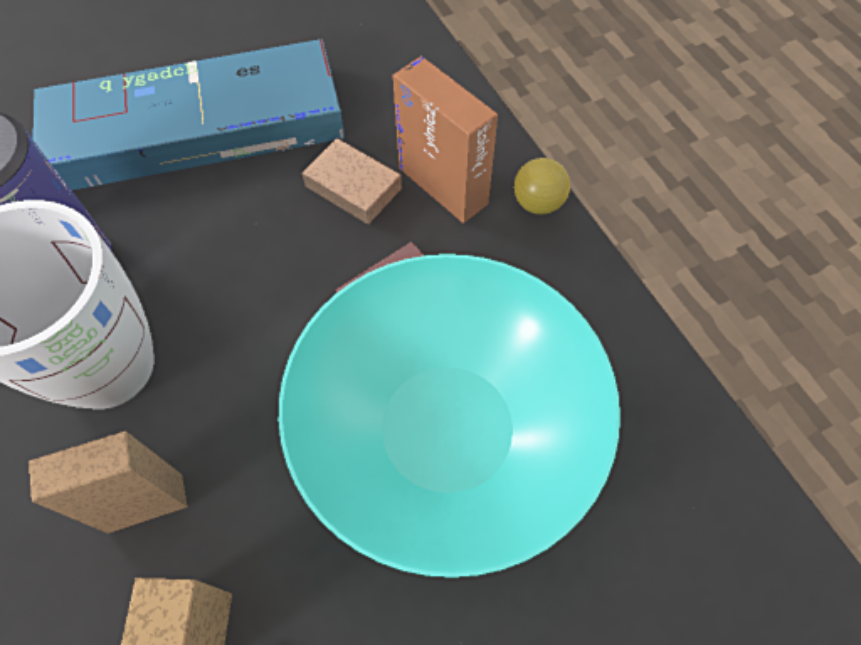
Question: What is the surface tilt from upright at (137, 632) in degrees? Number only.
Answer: 90

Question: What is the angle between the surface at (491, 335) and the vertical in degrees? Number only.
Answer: 51

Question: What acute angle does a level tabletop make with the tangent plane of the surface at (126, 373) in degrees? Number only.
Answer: 79

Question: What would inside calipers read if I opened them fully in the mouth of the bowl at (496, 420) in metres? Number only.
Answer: 0.19

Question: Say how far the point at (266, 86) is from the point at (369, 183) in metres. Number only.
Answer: 0.12

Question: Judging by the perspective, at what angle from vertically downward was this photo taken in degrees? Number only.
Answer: 27

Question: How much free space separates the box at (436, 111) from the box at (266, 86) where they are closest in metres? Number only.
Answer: 0.05

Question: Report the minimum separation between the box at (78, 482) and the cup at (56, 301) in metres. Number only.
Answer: 0.04

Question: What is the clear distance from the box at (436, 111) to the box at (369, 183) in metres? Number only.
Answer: 0.01

